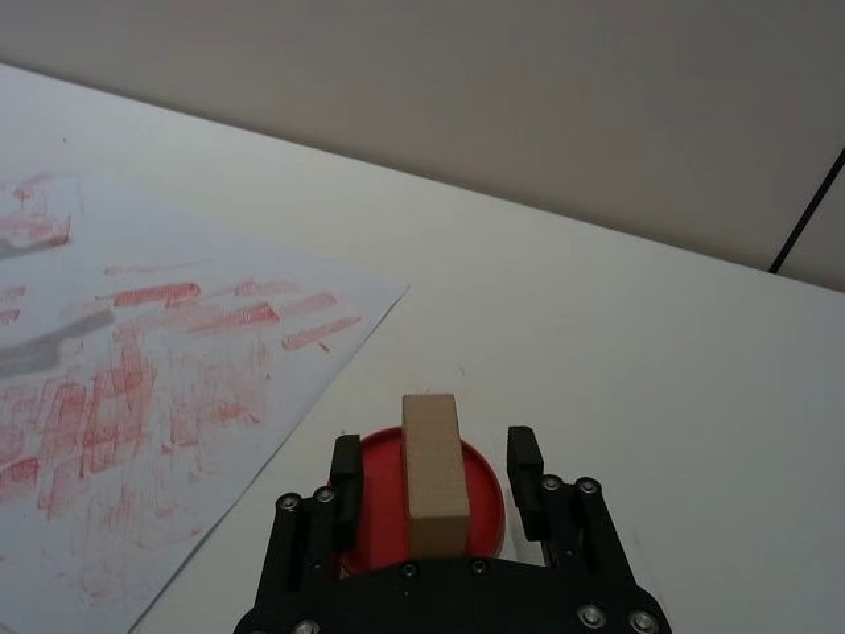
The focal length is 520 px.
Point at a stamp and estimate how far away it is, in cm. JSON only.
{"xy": [437, 476], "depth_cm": 15.1}
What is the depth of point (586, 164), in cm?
33.7
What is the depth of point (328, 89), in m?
0.386
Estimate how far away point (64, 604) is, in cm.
16.7
